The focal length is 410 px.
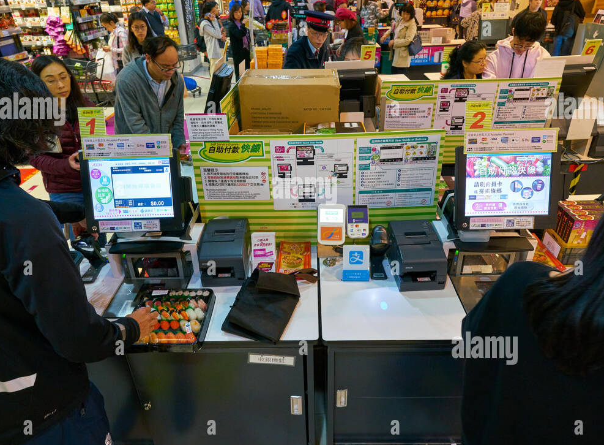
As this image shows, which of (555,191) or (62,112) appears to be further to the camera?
(62,112)

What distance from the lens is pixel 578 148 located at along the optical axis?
3.47 metres

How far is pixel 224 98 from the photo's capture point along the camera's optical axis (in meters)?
2.49

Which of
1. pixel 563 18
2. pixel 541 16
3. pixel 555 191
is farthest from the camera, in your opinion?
pixel 563 18

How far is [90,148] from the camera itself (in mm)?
1972

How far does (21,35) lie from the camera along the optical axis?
888 centimetres

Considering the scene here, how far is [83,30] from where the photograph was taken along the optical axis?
911 cm

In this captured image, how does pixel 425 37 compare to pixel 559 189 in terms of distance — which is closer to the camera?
pixel 559 189

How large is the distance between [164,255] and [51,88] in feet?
4.86

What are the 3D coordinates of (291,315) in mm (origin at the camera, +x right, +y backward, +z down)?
(-47, -1908, 425)

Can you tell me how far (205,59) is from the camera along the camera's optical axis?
11.7 metres

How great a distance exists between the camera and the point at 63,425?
1.45 metres

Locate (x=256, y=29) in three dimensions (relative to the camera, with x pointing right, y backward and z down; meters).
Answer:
(-0.99, -9.04, -4.22)

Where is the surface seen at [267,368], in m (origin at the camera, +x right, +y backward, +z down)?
(-0.16, -1.92, 0.67)

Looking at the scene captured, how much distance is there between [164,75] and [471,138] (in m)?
2.33

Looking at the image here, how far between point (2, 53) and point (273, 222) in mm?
7172

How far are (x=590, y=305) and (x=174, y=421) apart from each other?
1947mm

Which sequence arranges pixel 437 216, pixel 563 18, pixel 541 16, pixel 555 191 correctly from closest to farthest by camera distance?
pixel 555 191
pixel 437 216
pixel 541 16
pixel 563 18

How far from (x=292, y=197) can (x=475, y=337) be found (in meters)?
1.29

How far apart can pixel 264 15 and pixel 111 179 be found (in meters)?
12.6

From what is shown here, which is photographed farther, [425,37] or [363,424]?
[425,37]

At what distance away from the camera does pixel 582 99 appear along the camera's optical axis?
3284 millimetres

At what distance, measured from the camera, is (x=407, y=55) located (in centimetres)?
722
